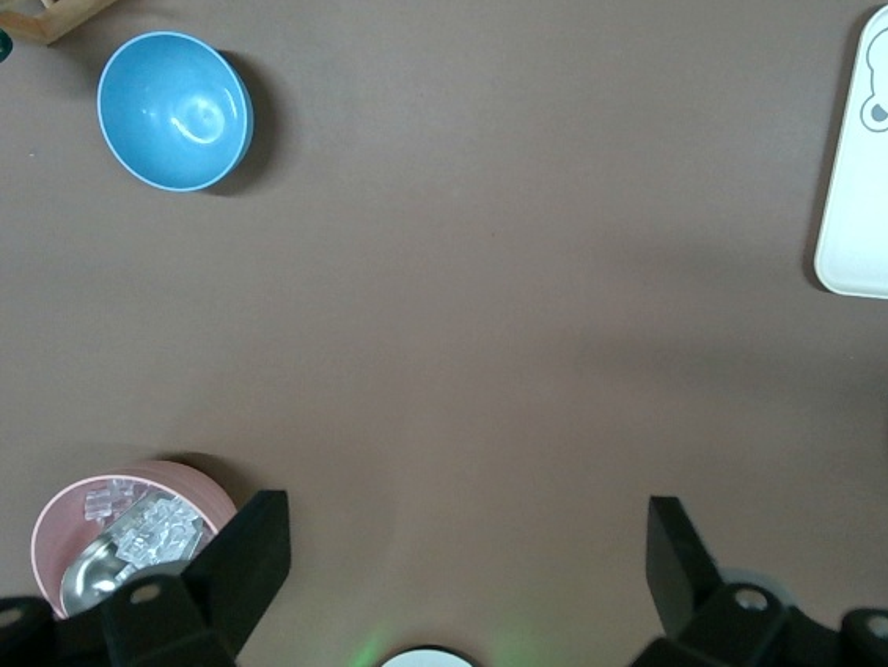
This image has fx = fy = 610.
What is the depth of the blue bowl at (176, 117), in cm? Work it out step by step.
Real size: about 13.5 cm
Edges: (121, 162), (224, 60)
Size in the image = sqrt((224 - 121)^2 + (162 - 60)^2) = 145 px
Distance = focal length * real size / size in the image = 610 * 13.5 / 145 = 56.8 cm
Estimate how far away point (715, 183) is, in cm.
58.1
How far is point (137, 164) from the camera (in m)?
0.559
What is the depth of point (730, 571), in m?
0.665
